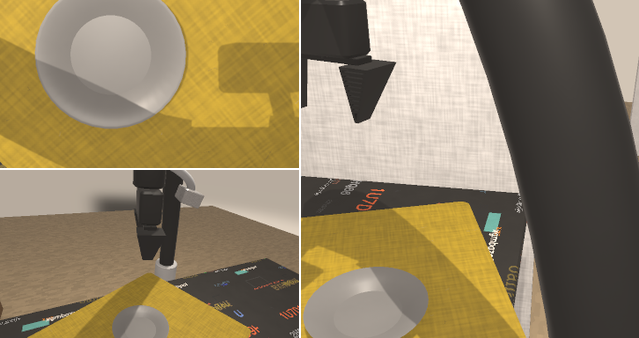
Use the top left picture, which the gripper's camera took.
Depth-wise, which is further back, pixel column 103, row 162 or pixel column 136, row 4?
Probably pixel column 103, row 162.
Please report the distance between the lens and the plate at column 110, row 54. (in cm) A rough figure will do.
33 cm.
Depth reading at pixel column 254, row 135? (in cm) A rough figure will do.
I'd say 37 cm.
